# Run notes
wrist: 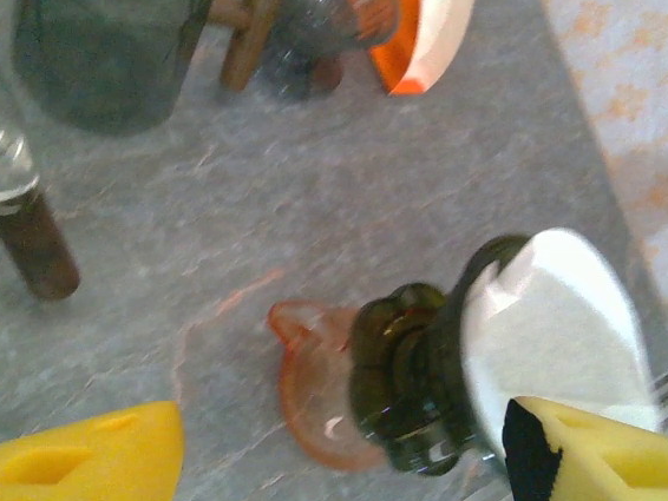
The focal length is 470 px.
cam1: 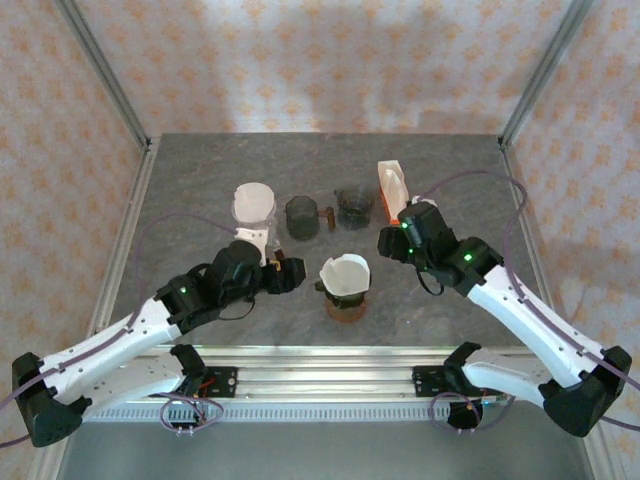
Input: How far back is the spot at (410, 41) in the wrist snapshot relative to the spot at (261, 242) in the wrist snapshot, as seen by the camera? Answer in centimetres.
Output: The distance from the camera to the spot at (410, 41) in the wrist snapshot exceeds that to the spot at (261, 242) in the wrist snapshot by 7.4 cm.
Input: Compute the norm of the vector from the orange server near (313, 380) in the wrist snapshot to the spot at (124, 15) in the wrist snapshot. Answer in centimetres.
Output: In the real scene, the orange server near (313, 380) in the wrist snapshot and the spot at (124, 15) in the wrist snapshot are separated by 22.8 cm, point to point.
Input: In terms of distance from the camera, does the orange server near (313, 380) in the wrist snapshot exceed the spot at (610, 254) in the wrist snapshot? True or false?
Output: False.
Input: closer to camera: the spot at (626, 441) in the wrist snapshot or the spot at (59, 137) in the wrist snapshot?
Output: Between the spot at (626, 441) in the wrist snapshot and the spot at (59, 137) in the wrist snapshot, the one more in the foreground is the spot at (626, 441) in the wrist snapshot.
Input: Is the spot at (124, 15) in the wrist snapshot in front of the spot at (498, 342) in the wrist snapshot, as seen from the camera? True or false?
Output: False.
